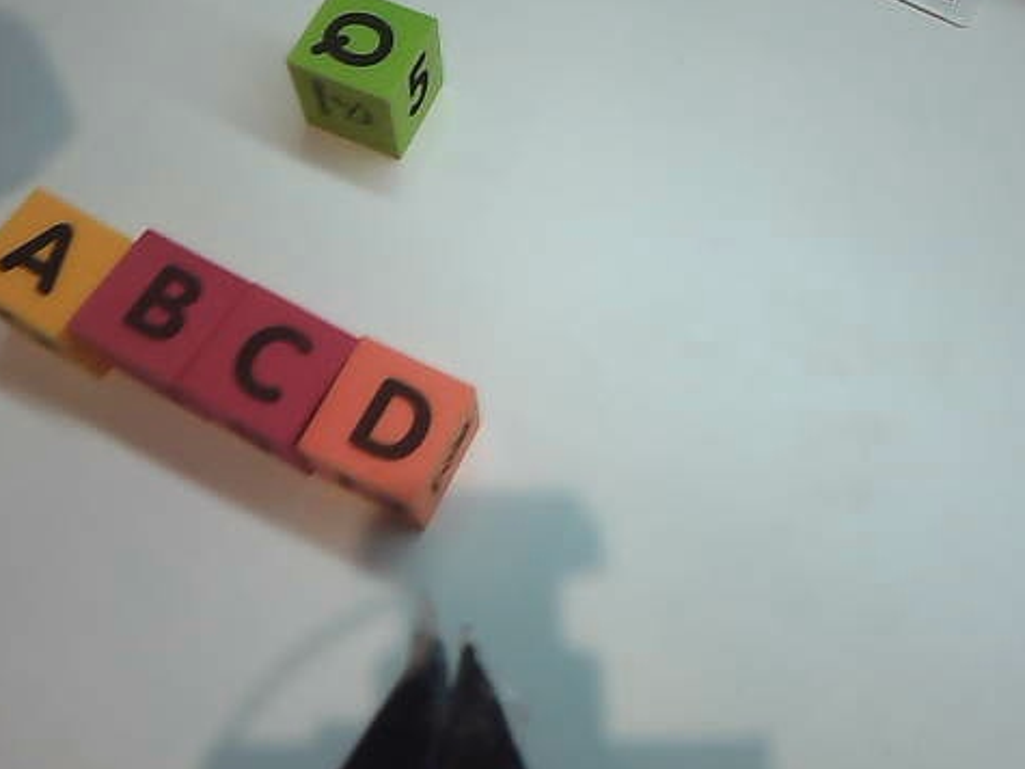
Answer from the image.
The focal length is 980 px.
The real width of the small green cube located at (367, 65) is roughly 7cm.
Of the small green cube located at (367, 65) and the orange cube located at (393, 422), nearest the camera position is the orange cube.
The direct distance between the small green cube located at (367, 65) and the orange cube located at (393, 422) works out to 17cm.
